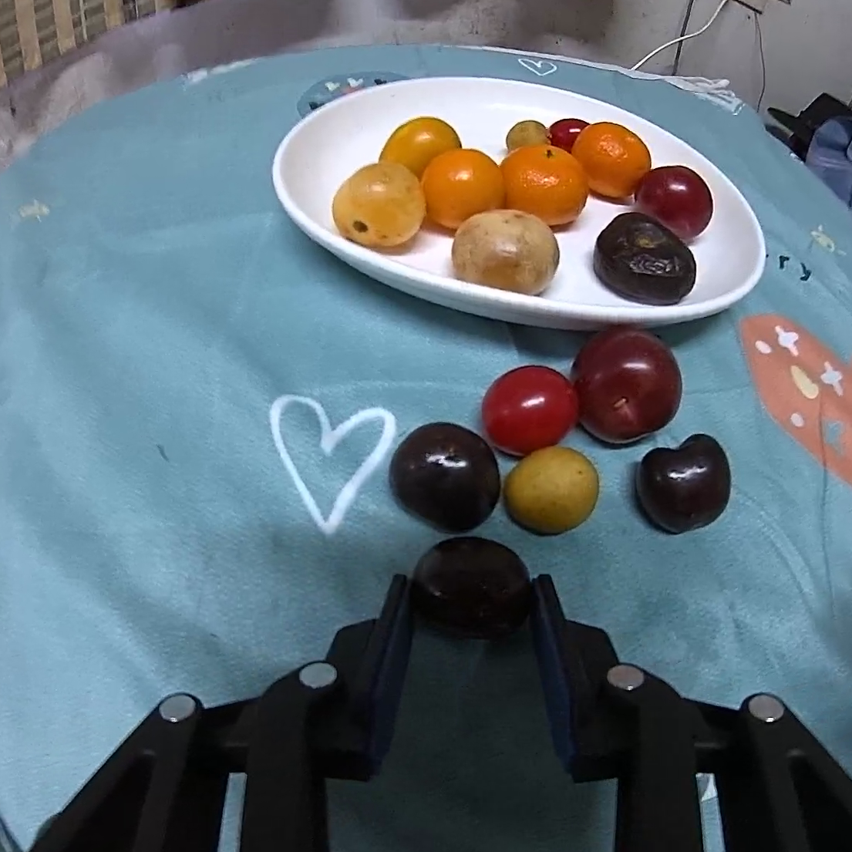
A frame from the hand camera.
Query: Would shifting the heart-shaped dark fruit seen at (684, 483) to the left, in the camera's view, reduce its clearance from the yellow fruit seen at (551, 490)?
A. yes
B. no
Result: A.
Query: To increase the gap between the heart-shaped dark fruit seen at (684, 483) and the yellow fruit seen at (551, 490) by moving only the heart-shaped dark fruit seen at (684, 483), do I sweep it left or right in the image?
A. left
B. right
Result: B.
Query: If the dark plum seen at (445, 476) started tipping sideways toward the big red plum seen at (626, 384), which side of the dark plum seen at (445, 476), left or right as the camera sees it, would need a brace?
A. right
B. left
Result: A.
